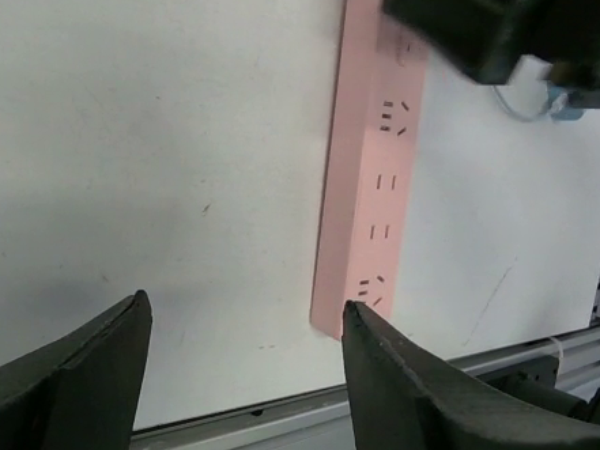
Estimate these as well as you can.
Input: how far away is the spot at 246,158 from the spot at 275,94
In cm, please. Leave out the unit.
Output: 3.7
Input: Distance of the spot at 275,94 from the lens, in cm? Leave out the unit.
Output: 27.4
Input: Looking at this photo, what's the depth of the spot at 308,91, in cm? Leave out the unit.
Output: 28.8
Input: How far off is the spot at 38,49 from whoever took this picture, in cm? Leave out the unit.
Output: 19.5
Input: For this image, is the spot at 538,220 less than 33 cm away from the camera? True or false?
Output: false
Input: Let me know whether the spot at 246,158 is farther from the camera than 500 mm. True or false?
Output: false
